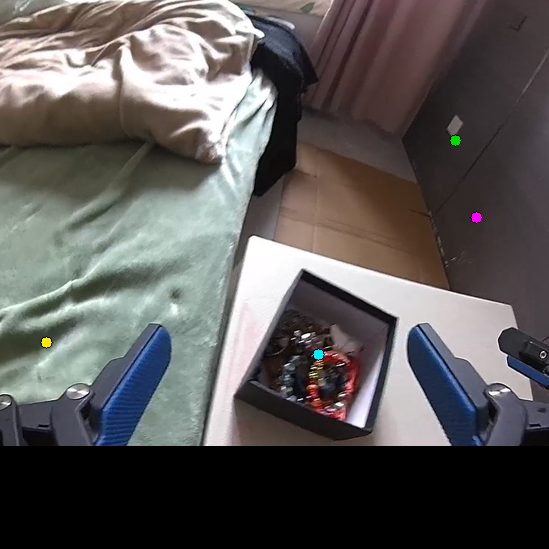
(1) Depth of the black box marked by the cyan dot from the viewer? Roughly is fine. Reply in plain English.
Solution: The black box marked by the cyan dot lies at roughly 24 cm from the camera.
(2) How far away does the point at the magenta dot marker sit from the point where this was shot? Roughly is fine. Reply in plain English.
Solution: From the viewpoint of this photo, the point at the magenta dot marker is 98 cm away.
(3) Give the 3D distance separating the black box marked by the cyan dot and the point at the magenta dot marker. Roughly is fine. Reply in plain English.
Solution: The black box marked by the cyan dot and the point at the magenta dot marker sit about 103 cm from each other.
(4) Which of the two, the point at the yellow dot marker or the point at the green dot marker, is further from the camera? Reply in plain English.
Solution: Given the point at the yellow dot marker and the point at the green dot marker, the farther one from the lens is the point at the green dot marker.
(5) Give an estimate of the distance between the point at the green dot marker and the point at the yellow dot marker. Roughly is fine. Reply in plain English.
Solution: distance from the point at the green dot marker to the point at the yellow dot marker is roughly 151 cm
